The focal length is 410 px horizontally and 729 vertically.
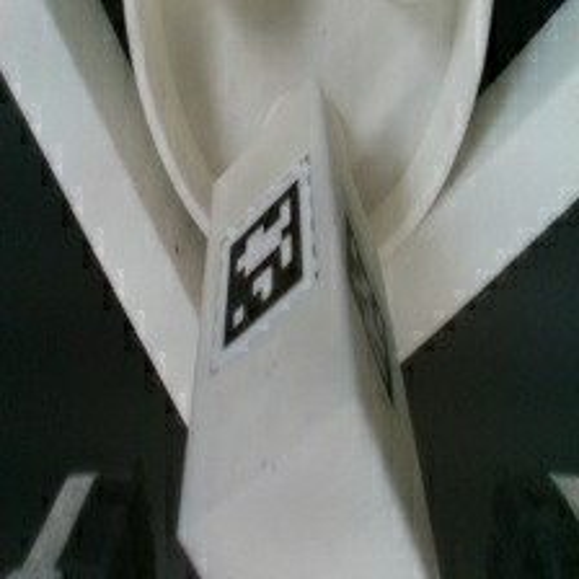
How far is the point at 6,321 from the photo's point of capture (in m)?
0.179

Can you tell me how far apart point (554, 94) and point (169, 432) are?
6.38 inches

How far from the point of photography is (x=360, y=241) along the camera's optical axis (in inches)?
3.95

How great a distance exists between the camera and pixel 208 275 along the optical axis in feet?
0.330

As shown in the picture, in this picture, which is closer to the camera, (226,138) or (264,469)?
(264,469)

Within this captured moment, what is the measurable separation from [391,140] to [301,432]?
9.2 centimetres

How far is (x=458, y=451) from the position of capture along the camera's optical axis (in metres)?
0.175

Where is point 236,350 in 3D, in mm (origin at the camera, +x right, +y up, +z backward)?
(-11, -7, -81)

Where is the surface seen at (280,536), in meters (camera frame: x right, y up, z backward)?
(-0.002, -0.024, -0.068)

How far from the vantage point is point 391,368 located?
9.1 centimetres

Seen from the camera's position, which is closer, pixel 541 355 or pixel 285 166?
pixel 285 166

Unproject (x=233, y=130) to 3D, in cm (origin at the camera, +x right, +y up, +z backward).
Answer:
(-2.1, 3.0, -14.3)

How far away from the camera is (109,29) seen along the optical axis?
0.473 ft

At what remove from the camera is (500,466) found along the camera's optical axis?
176mm

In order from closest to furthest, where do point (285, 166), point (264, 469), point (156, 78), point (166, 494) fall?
point (264, 469)
point (285, 166)
point (156, 78)
point (166, 494)

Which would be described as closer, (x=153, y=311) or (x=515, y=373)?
(x=153, y=311)

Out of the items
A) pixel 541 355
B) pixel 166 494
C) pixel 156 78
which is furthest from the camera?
pixel 166 494

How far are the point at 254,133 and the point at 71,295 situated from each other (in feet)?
0.301

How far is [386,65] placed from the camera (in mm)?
134

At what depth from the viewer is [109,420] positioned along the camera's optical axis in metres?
0.187

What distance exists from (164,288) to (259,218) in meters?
0.054

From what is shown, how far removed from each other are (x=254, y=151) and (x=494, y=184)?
70 millimetres

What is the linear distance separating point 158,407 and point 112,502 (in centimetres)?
11.5
